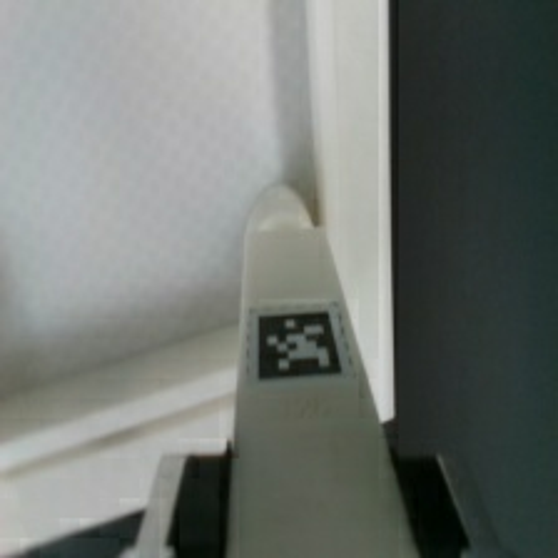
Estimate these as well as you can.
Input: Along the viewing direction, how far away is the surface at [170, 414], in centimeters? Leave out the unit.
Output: 16.9
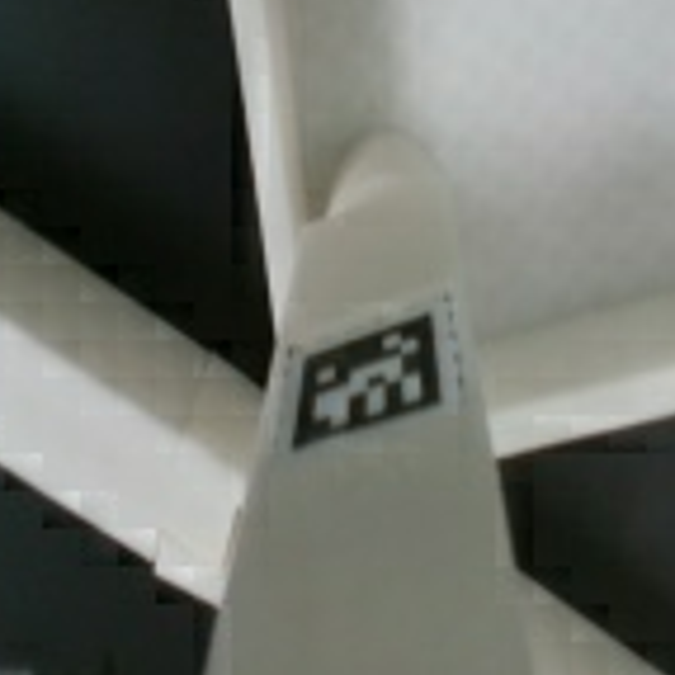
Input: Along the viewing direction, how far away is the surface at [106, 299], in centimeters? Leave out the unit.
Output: 19.3
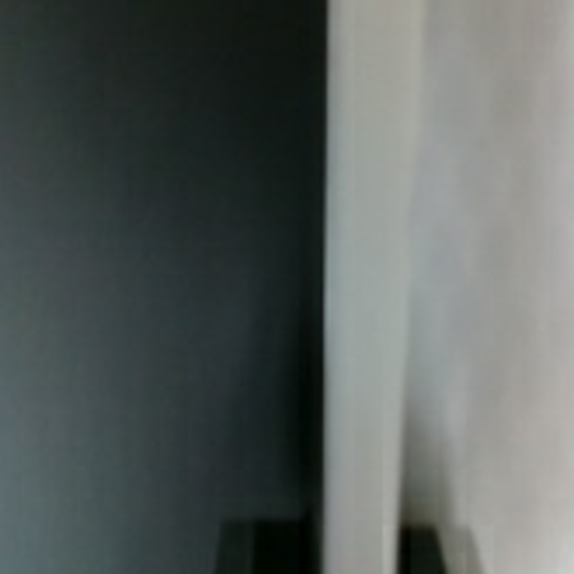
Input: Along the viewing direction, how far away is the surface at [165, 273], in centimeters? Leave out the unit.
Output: 9.1
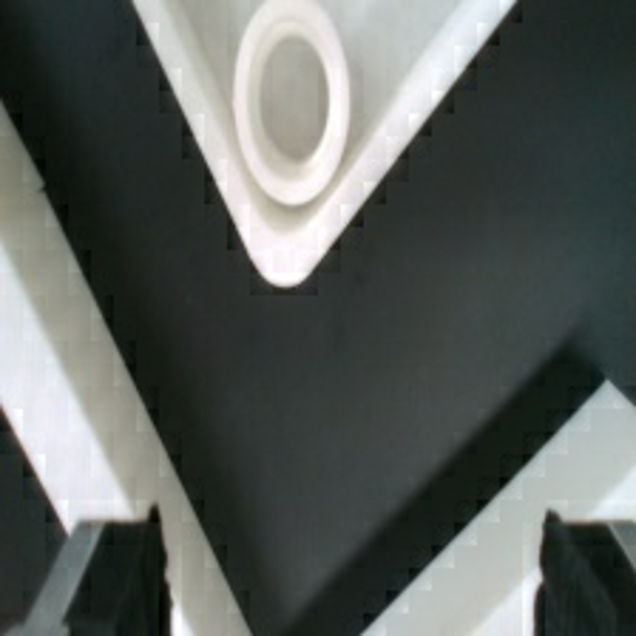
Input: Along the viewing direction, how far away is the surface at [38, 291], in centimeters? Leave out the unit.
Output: 13.9
